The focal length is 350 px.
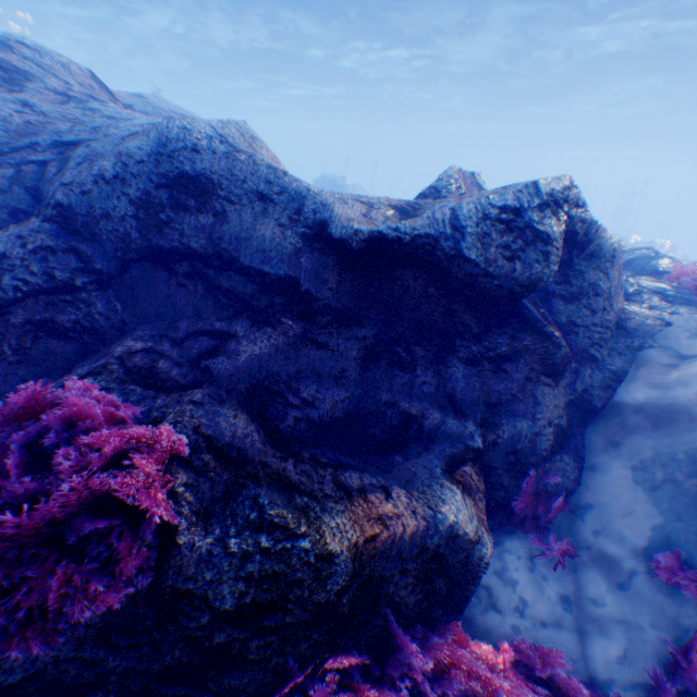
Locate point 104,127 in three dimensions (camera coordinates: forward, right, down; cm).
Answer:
(473, -332, -300)

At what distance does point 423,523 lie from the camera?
101 inches

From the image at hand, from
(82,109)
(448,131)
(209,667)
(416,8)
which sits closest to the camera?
(209,667)

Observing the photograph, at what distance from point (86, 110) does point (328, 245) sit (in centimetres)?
469

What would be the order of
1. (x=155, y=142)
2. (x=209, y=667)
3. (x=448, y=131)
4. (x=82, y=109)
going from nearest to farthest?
1. (x=209, y=667)
2. (x=155, y=142)
3. (x=82, y=109)
4. (x=448, y=131)

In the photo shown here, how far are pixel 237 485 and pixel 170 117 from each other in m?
8.71

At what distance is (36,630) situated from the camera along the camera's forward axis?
5.33 ft

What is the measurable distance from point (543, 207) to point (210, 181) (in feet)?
11.4

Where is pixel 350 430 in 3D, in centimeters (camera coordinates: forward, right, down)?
(408, 2, 96)

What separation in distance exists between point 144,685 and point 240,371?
2305 millimetres

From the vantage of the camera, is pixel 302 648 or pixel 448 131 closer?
pixel 302 648

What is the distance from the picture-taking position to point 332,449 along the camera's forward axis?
12.1ft

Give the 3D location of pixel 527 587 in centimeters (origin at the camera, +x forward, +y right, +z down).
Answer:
(342, 176, 235)

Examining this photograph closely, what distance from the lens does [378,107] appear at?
124 ft

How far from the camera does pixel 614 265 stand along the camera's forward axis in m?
4.29

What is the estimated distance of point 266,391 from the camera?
354 centimetres

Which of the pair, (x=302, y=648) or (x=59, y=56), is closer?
(x=302, y=648)

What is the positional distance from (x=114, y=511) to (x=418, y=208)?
14.2 feet

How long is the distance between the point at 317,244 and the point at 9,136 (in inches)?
180

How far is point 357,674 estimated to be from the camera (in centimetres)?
238

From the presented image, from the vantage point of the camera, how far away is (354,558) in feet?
7.51

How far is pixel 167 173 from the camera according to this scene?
3713 mm

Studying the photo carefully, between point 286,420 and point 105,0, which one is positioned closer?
point 286,420
